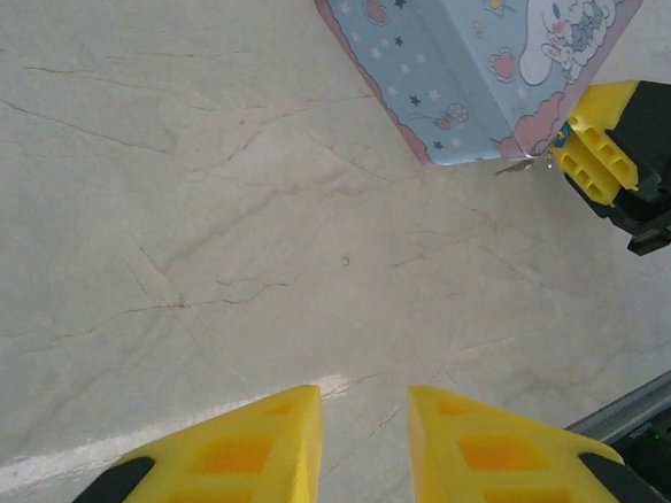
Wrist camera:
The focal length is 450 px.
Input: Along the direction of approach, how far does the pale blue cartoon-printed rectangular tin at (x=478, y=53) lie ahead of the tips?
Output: Close to 14.8 cm.
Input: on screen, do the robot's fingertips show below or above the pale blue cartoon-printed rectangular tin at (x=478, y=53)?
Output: In the camera image, the robot's fingertips are below the pale blue cartoon-printed rectangular tin at (x=478, y=53).
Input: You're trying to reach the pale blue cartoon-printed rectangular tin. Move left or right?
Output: Hmm, right.
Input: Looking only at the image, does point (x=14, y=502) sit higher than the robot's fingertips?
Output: No.
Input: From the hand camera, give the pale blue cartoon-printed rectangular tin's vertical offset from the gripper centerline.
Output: The pale blue cartoon-printed rectangular tin is 5.9 cm up.
